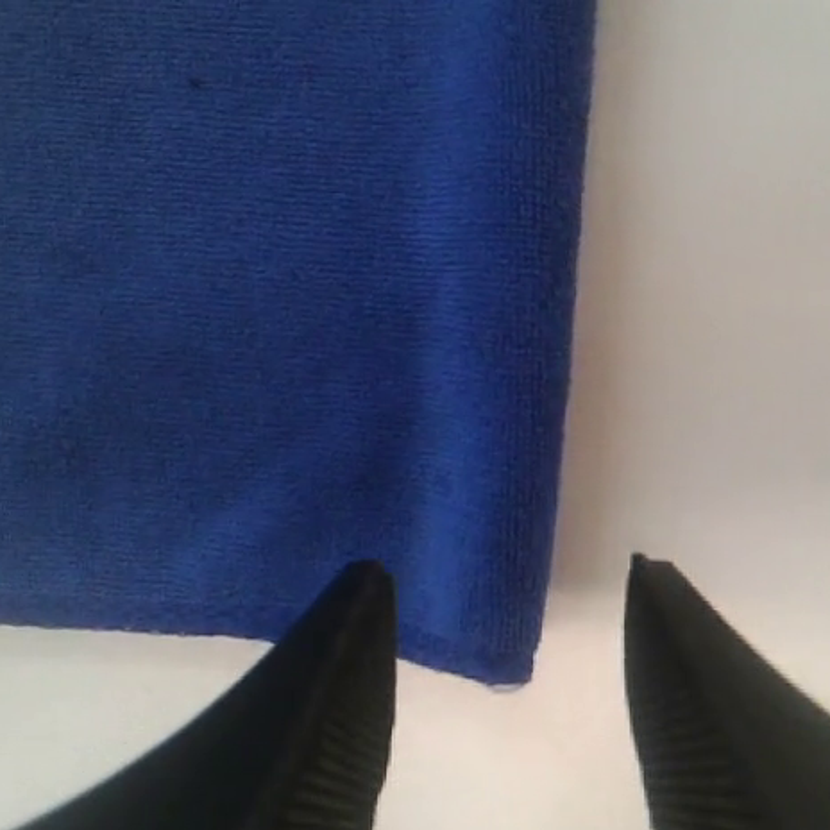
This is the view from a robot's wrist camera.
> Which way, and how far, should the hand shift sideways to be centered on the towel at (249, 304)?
left by 43 mm
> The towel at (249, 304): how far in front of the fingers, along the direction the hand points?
43 mm
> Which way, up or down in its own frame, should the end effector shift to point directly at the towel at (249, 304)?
up
